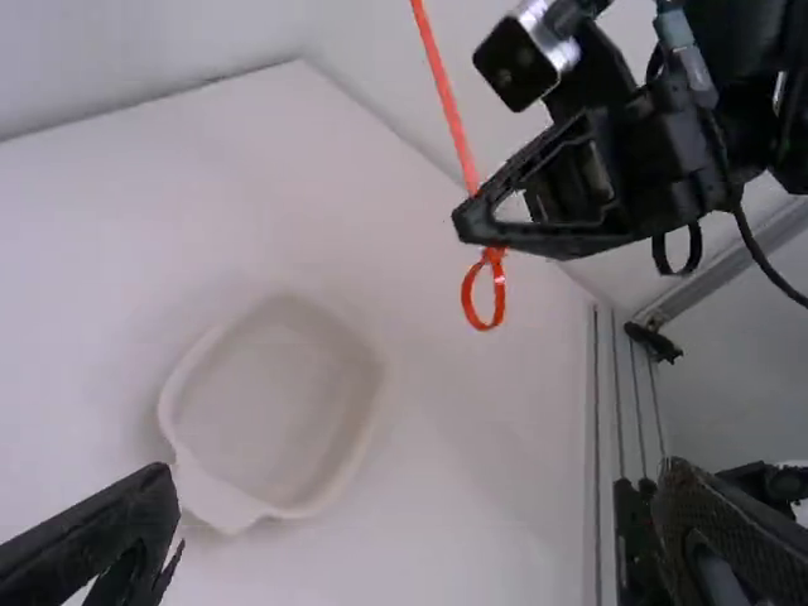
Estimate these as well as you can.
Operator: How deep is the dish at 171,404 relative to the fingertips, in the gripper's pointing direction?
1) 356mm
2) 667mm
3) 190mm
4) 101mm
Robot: 3
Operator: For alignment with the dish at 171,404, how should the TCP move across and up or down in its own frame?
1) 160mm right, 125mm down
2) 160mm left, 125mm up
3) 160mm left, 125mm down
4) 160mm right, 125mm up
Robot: 3
